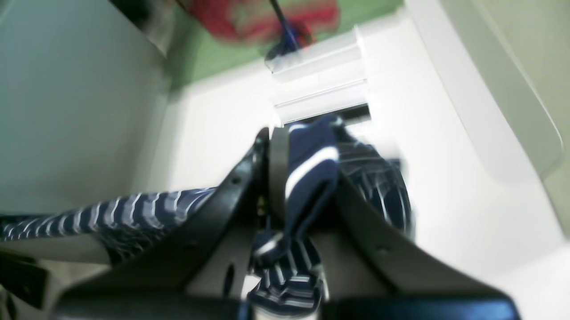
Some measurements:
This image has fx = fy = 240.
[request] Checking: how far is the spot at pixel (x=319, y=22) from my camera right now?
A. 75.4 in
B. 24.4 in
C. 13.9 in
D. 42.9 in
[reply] B
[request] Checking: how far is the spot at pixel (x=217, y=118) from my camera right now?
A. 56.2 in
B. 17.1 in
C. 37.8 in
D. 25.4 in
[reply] D
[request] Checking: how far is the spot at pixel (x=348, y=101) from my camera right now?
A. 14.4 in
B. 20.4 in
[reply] B
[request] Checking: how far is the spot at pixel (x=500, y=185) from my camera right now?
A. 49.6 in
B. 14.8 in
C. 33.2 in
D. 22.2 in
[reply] B
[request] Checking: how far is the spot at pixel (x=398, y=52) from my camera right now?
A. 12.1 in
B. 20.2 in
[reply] B
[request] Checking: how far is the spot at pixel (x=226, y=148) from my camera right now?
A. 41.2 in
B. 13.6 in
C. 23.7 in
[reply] C
